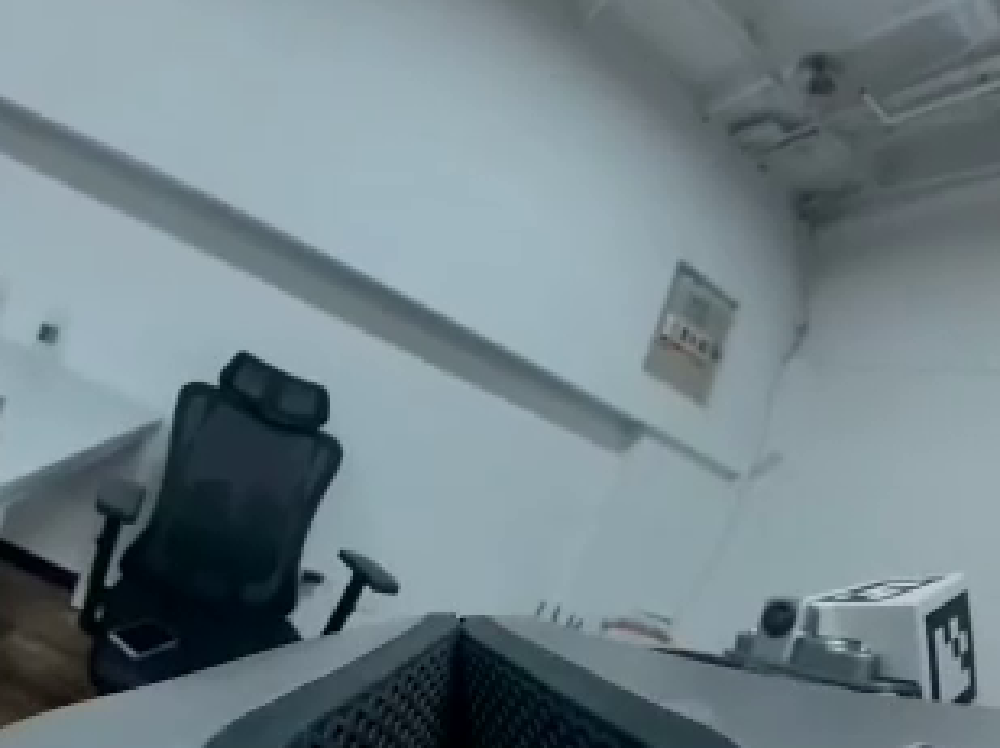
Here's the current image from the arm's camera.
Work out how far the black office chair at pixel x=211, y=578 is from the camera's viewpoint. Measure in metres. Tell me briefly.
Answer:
1.186 meters.
